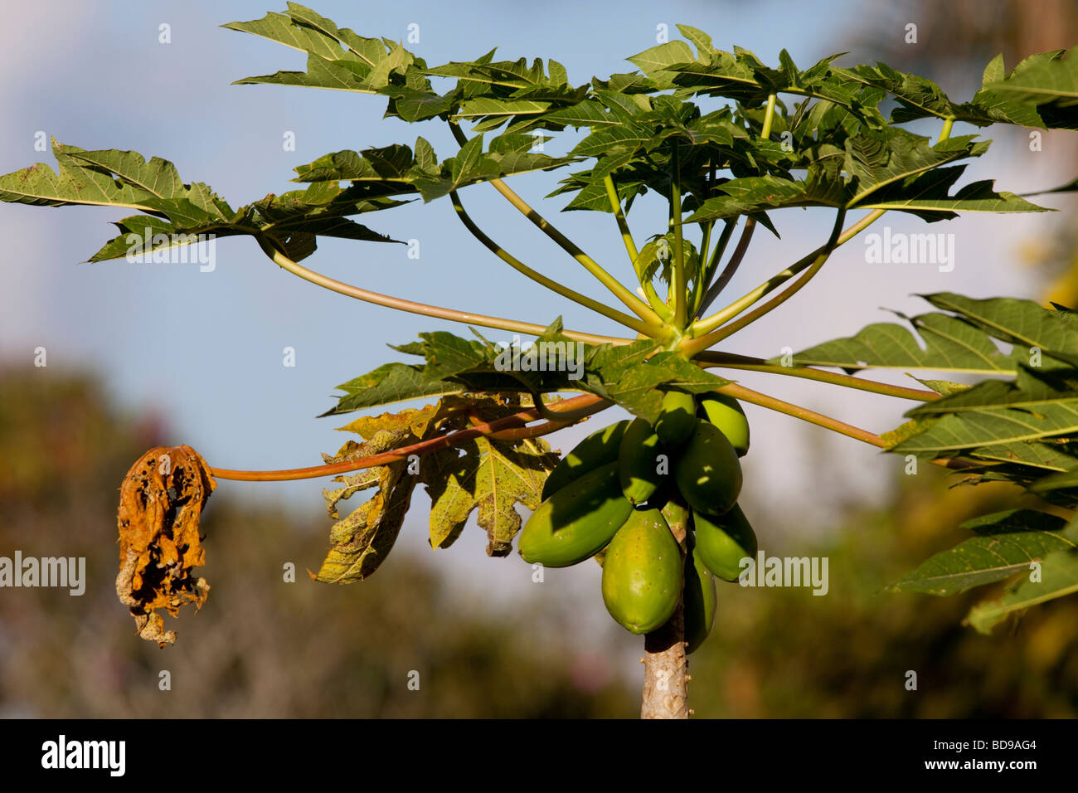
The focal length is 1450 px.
The span of the dried brown leaf at column 162, row 537 along its longest direction is 0.8 ft.
The span of the green papaya fruit at column 643, row 573 along its longest direction is 0.5 ft.
The span of the large palmate leaf at column 529, row 372 along its longest direction is 1.4 ft.
Side to side, the width of the cluster of green fruit at column 643, row 509 is about 1.0 ft.
The span of the wilted hanging leaf at column 443, row 480 from edge to edge is 1.0 ft.
The width of the green papaya fruit at column 643, row 573 is 0.3 ft.
